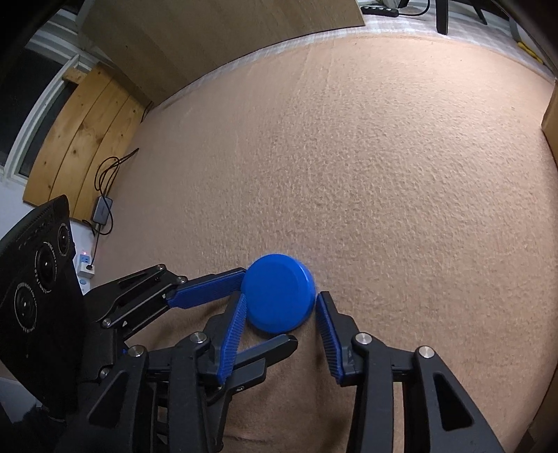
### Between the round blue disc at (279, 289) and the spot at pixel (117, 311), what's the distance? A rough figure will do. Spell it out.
eleven centimetres

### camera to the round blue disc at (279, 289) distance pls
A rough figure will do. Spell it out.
thirteen centimetres

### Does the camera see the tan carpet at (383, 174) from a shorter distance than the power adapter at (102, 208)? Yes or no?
yes

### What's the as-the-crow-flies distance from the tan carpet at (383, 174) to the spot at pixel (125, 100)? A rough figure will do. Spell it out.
seventy-two centimetres

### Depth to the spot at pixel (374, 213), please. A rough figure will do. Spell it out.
twelve centimetres

